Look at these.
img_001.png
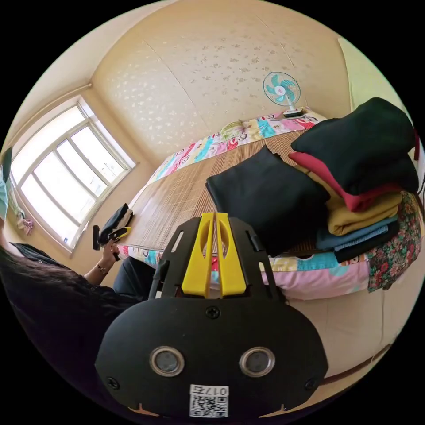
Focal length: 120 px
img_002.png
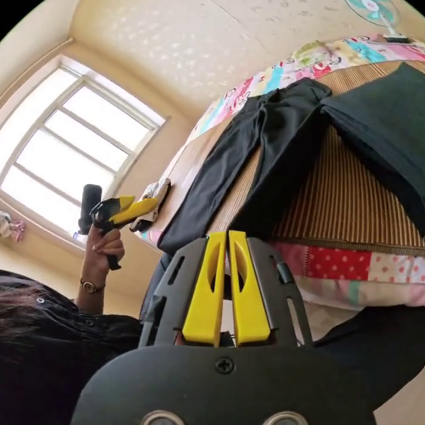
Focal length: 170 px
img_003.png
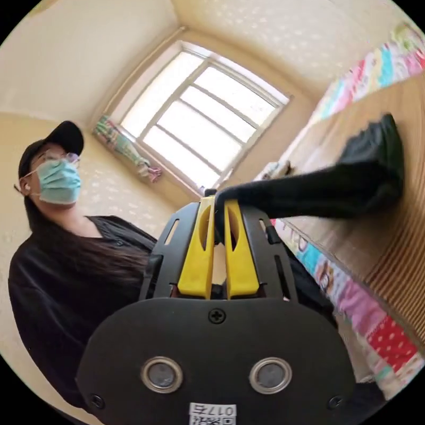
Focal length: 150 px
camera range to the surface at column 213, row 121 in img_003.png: 177 centimeters
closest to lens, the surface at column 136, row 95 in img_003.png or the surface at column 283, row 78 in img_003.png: the surface at column 283, row 78 in img_003.png
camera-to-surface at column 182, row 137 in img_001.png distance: 155 centimeters
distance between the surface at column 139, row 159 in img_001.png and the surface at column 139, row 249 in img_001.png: 198 centimeters
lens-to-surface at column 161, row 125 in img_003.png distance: 186 centimeters
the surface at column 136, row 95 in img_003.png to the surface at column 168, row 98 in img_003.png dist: 56 centimeters
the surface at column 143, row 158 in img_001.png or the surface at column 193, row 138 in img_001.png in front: the surface at column 193, row 138 in img_001.png
